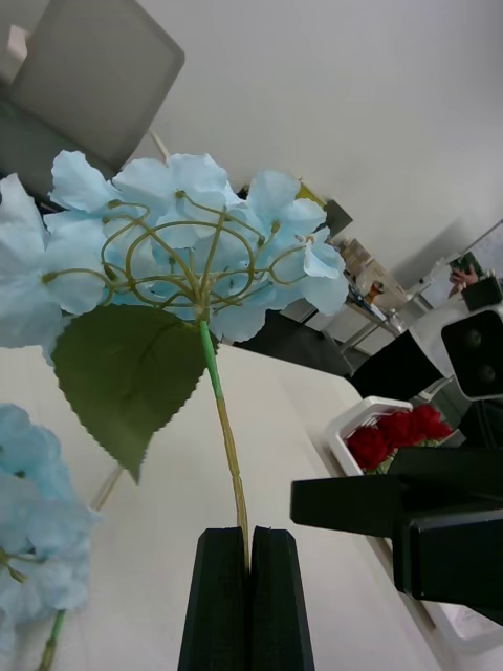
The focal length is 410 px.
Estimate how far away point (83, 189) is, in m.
0.187
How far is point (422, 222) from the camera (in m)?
3.184
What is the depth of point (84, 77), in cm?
135.0
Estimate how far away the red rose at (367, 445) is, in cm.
70.4
